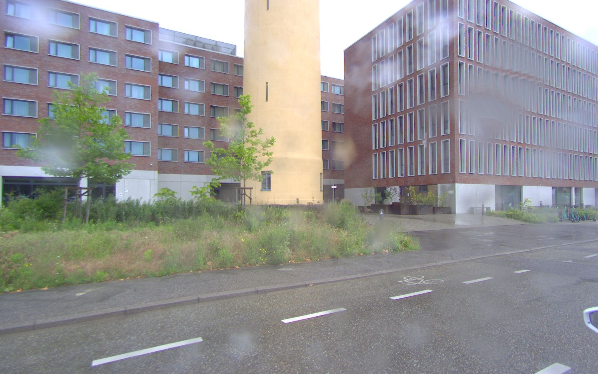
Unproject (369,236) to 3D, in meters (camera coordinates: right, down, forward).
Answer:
(2.16, 1.44, 9.76)

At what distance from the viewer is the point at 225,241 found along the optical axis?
7559mm

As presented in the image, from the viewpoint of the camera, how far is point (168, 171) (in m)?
38.5

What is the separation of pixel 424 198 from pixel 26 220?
25.8 metres

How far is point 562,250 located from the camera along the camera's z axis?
985 centimetres

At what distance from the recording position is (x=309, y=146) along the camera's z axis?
31.0 meters

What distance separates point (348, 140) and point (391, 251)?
32.4 metres

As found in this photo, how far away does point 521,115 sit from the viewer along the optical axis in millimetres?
32928

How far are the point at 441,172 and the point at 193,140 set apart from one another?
29.8m

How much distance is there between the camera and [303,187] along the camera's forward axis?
3045 centimetres

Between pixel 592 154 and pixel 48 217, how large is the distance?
56239 millimetres

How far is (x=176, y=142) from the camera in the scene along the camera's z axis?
3901cm

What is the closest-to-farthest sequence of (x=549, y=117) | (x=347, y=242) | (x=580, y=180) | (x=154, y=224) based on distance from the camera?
(x=347, y=242) → (x=154, y=224) → (x=549, y=117) → (x=580, y=180)

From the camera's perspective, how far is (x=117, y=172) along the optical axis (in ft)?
40.4

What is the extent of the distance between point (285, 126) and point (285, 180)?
5084mm

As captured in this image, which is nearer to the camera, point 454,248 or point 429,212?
point 454,248

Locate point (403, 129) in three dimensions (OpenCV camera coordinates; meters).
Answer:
(10.80, -6.12, 32.48)

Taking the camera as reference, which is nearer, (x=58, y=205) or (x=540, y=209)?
(x=58, y=205)

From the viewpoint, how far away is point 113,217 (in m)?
12.5

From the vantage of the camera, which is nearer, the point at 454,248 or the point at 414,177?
the point at 454,248

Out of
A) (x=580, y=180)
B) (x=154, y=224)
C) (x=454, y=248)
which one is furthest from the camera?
(x=580, y=180)

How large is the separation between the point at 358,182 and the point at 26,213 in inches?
1293

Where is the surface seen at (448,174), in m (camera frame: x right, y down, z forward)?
(13.29, -1.32, 27.66)
